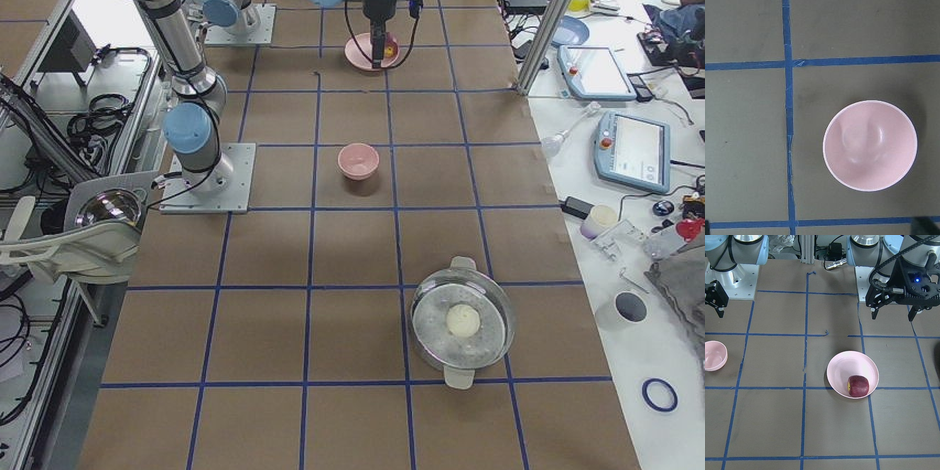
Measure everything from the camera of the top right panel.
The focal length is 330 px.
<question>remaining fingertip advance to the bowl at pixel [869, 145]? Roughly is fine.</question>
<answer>31 centimetres</answer>
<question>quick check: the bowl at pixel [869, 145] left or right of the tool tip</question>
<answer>right</answer>
